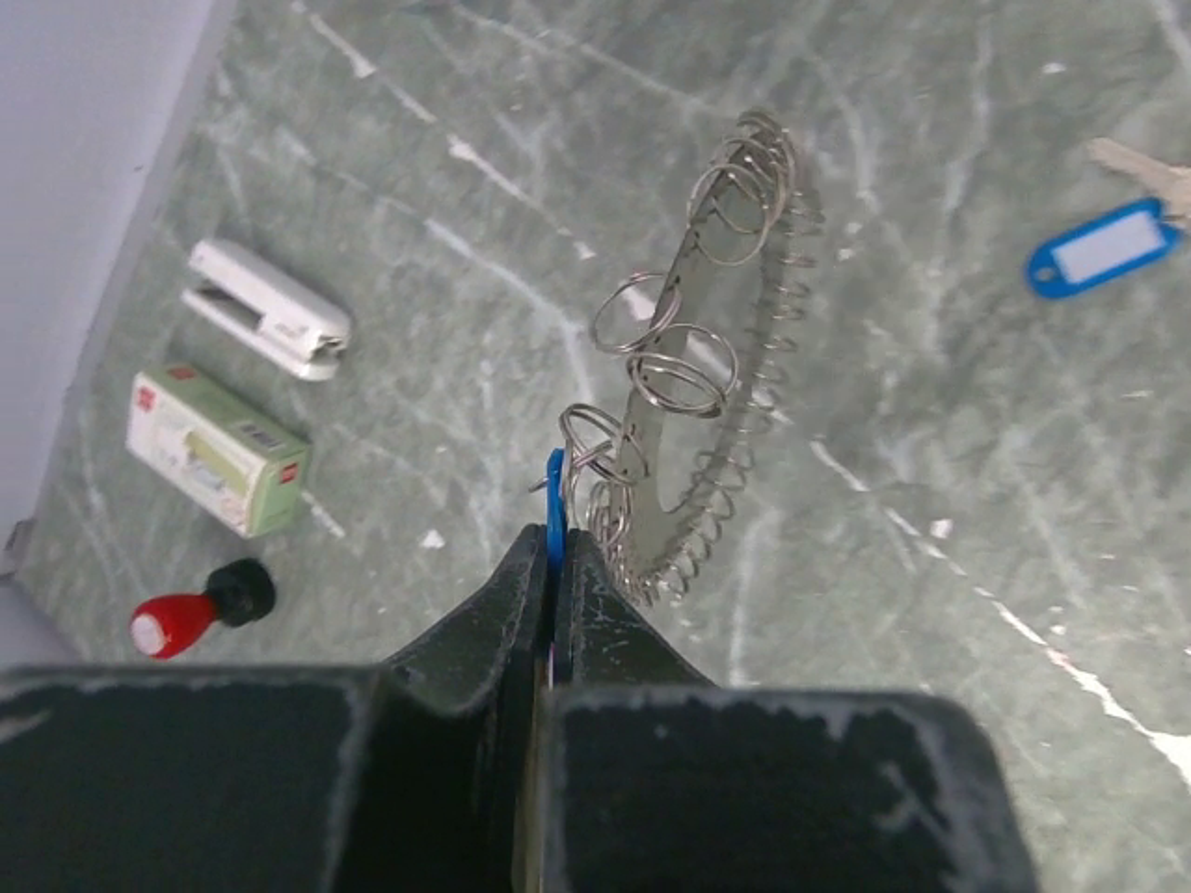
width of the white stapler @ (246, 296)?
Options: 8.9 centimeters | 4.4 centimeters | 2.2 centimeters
4.4 centimeters
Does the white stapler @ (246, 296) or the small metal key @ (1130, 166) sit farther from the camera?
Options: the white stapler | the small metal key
the white stapler
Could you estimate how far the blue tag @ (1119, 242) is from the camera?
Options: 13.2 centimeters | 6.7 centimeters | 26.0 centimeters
26.0 centimeters
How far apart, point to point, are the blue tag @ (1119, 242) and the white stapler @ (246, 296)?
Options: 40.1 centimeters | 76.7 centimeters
40.1 centimeters
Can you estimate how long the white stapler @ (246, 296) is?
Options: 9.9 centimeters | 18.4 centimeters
9.9 centimeters
